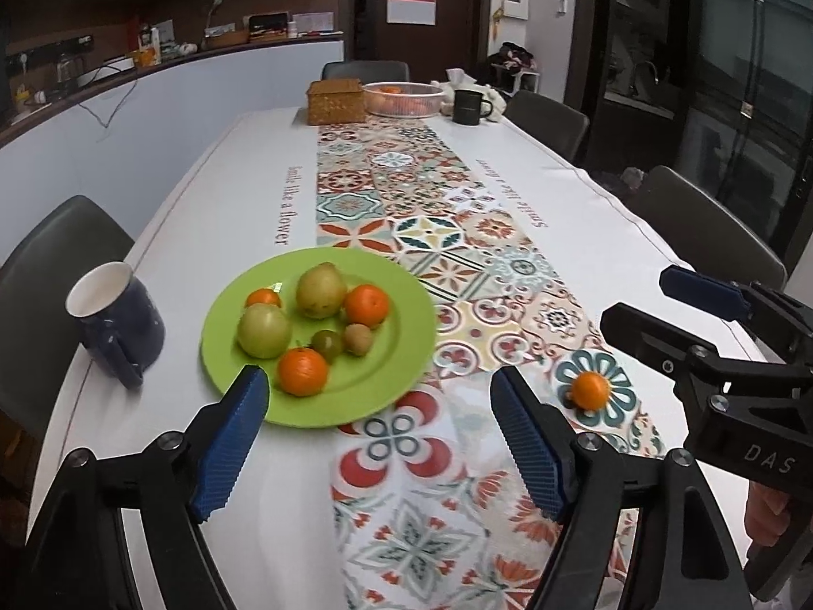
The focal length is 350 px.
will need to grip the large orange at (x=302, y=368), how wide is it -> 3.9 centimetres
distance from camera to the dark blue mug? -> 25.0 centimetres
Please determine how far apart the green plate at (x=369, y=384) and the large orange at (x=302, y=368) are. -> 5.6 centimetres
